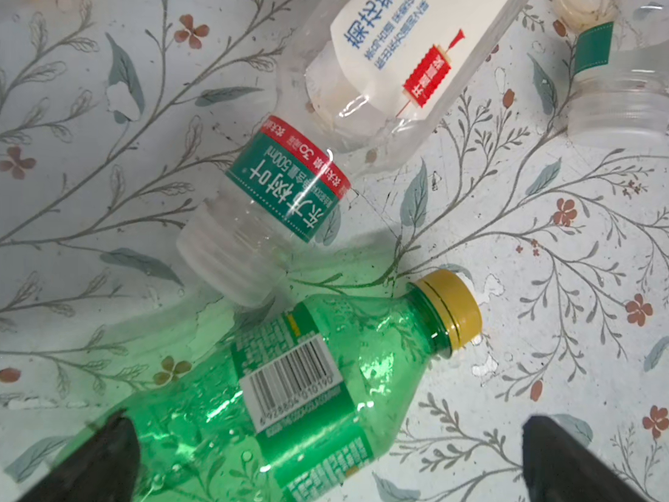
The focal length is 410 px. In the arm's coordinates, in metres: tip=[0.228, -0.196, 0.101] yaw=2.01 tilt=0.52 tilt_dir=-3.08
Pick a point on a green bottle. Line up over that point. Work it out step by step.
Green bottle: at (258, 432)
Going straight down, the gripper lands at: (307, 376)
Offset right in the picture ≈ -0.016 m
Offset up in the picture ≈ -0.015 m
Picture right, in the arm's axes = (cos(yaw), sin(yaw)) = (cos(2.01), sin(2.01)) = (-0.425, 0.905)
Picture up, in the arm's axes = (-sin(yaw), cos(yaw)) = (-0.905, -0.425)
Move = offset right · picture right + offset up · picture up = -0.016 · (-0.425, 0.905) + (-0.015) · (-0.905, -0.425) = (0.020, -0.008) m
New position = tip + move = (0.228, -0.196) + (0.020, -0.008) = (0.248, -0.204) m
Length of the move = √(0.020² + (-0.008)²) = 0.022 m
Lined up already (within 0.02 m)? 0.022 ≥ 0.02, so no
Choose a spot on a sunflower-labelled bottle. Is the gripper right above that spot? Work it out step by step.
Sunflower-labelled bottle: at (412, 17)
Going straight down, the gripper lands at: (307, 376)
Offset right in the picture ≈ 0.033 m
Offset up in the picture ≈ 0.110 m
Picture right, in the arm's axes = (cos(yaw), sin(yaw)) = (cos(2.01), sin(2.01)) = (-0.425, 0.905)
Picture up, in the arm's axes = (-sin(yaw), cos(yaw)) = (-0.905, -0.425)
Move = offset right · picture right + offset up · picture up = 0.033 · (-0.425, 0.905) + 0.110 · (-0.905, -0.425) = (-0.114, -0.017) m
New position = tip + move = (0.228, -0.196) + (-0.114, -0.017) = (0.114, -0.213) m
Length of the move = √((-0.114)² + (-0.017)²) = 0.115 m
Lined up (within 0.02 m)? 0.115 ≥ 0.02, so no
